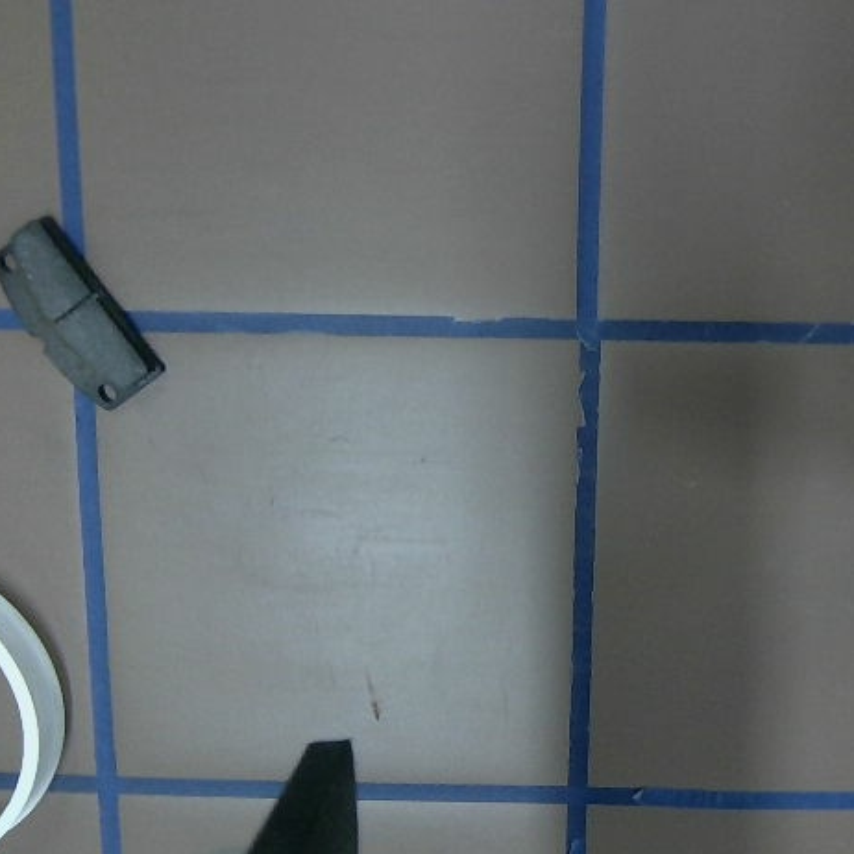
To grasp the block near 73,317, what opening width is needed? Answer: 4.1 centimetres
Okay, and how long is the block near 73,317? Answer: 8.8 centimetres
